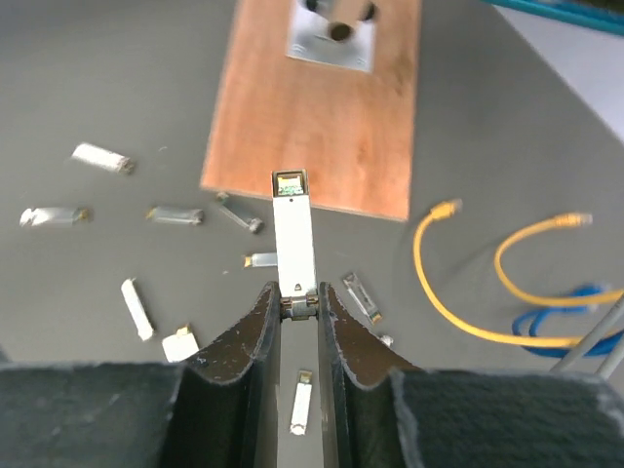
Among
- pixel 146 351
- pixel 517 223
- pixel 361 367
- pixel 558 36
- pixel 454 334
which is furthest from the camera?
pixel 558 36

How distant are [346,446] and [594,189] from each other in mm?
549

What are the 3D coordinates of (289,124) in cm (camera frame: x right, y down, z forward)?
(-2.5, -12.3, 41.6)

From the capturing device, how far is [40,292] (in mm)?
351

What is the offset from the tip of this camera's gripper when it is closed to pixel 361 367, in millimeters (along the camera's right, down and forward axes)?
(13, 5, -77)

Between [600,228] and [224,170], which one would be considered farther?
[600,228]

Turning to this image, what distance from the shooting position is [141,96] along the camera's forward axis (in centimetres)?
40.8

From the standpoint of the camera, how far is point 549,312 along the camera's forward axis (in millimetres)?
422

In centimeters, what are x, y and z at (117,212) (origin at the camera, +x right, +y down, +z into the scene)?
(-19.3, -2.5, 37.8)

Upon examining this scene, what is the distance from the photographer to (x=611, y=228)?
1.532ft

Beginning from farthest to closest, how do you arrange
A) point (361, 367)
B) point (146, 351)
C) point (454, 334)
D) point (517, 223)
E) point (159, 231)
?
point (517, 223) → point (454, 334) → point (159, 231) → point (146, 351) → point (361, 367)

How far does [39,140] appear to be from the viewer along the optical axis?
1.250 ft

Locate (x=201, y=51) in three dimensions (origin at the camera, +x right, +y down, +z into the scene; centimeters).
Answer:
(-12.5, -21.1, 43.0)

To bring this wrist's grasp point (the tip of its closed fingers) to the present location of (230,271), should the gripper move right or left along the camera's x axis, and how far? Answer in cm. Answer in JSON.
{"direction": "left", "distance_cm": 7.8}

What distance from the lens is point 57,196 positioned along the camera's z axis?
0.372m

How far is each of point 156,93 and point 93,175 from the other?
11.1cm

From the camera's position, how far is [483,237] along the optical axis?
1.430ft

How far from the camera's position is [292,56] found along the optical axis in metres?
0.434

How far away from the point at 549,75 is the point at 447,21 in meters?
0.156

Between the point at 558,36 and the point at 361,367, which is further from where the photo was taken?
the point at 558,36

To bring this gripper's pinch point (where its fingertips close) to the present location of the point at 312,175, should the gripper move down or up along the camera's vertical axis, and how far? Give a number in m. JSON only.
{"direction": "up", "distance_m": 0.085}

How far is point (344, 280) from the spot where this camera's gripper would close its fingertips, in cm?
25.2

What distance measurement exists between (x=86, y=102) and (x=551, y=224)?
539 millimetres

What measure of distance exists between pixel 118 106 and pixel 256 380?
42.4 centimetres

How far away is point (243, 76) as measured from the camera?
421 millimetres

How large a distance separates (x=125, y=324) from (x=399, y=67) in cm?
41.3

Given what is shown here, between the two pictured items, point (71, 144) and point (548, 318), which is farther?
point (548, 318)
